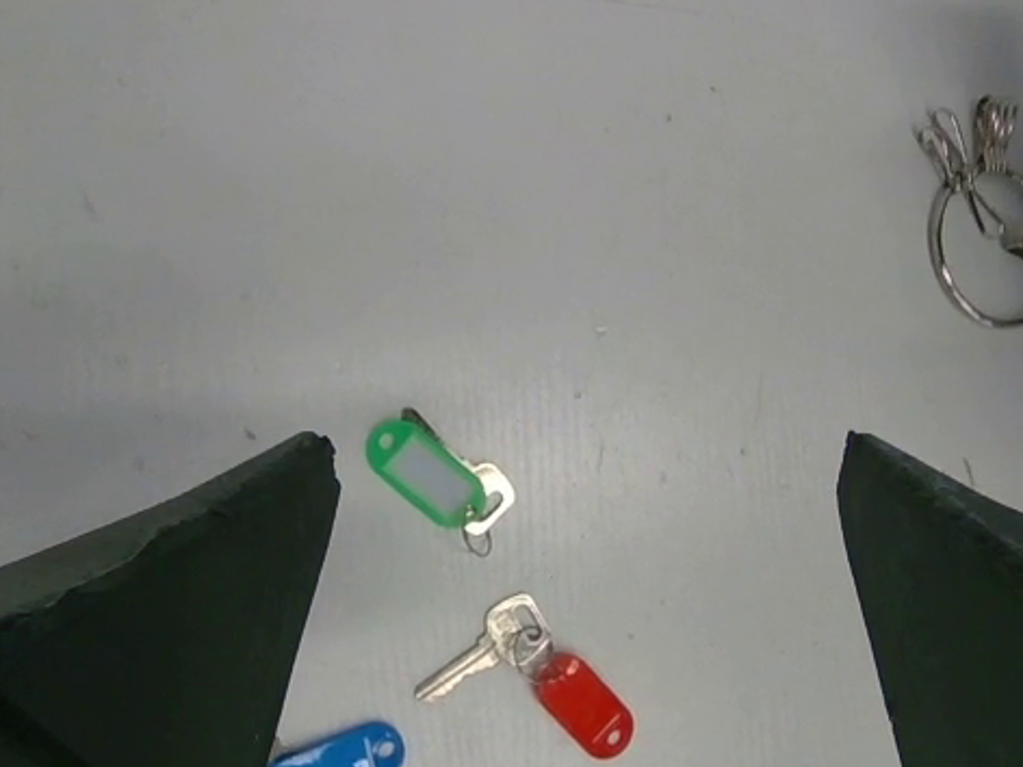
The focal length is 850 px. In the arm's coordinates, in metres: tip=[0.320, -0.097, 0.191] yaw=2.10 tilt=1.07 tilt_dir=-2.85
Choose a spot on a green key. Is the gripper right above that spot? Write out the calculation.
Green key: at (428, 471)
Spot straight below the gripper: (408, 454)
Gap right in the picture ≈ 0.008 m
Gap up in the picture ≈ -0.006 m
Picture right, in the arm's axes = (cos(yaw), sin(yaw)) = (cos(2.10), sin(2.10)) = (-0.505, 0.863)
Picture up, in the arm's axes = (-sin(yaw), cos(yaw)) = (-0.863, -0.505)
Move = gap right * picture right + gap up * picture up = 0.008 * (-0.505, 0.863) + (-0.006) * (-0.863, -0.505) = (0.001, 0.010) m
Target = tip + move = (0.320, -0.097) + (0.001, 0.010) = (0.321, -0.087) m
Distance to move = sqrt(0.001^2 + 0.010^2) = 0.010 m
Lined up (within 0.02 m)? 0.010 < 0.02, so yes
